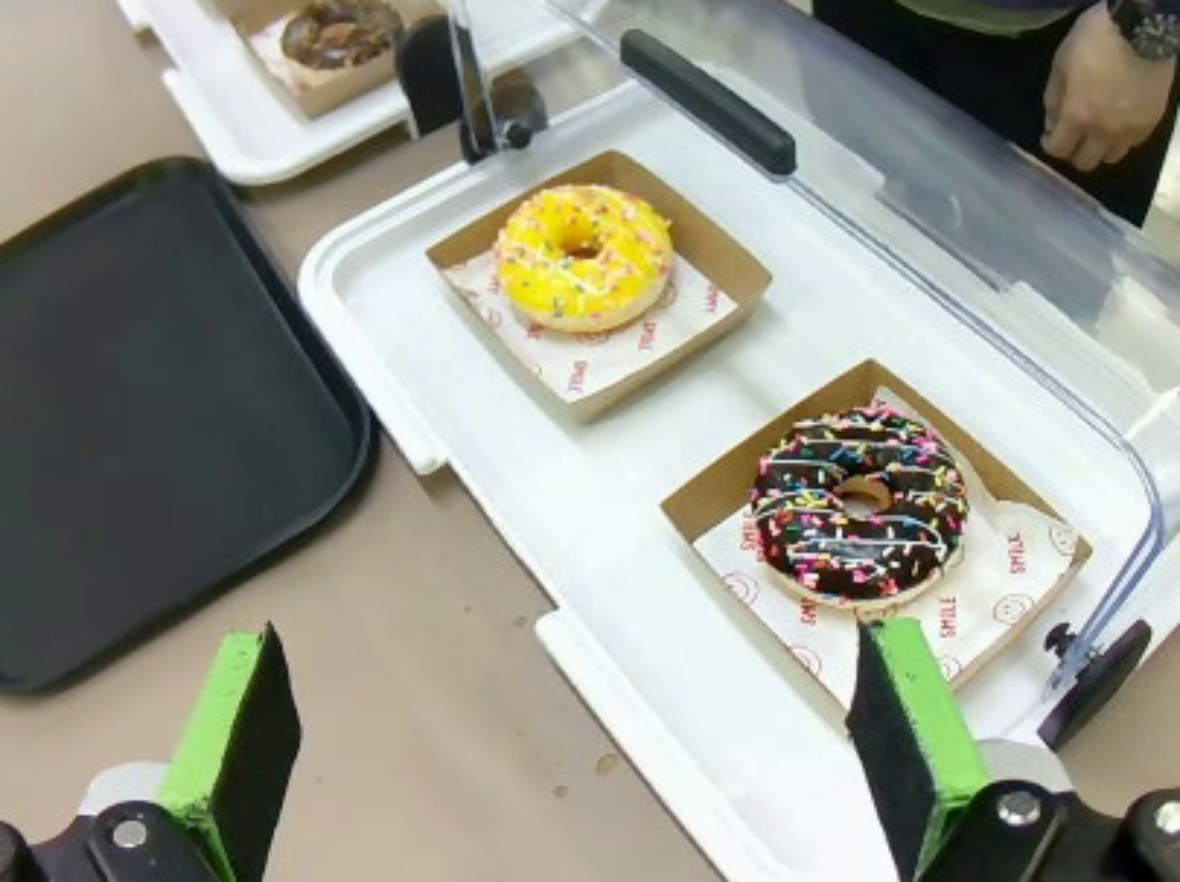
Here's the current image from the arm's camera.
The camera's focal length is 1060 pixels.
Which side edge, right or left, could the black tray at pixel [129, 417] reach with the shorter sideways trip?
Left.
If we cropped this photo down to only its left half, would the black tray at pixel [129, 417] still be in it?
Yes.
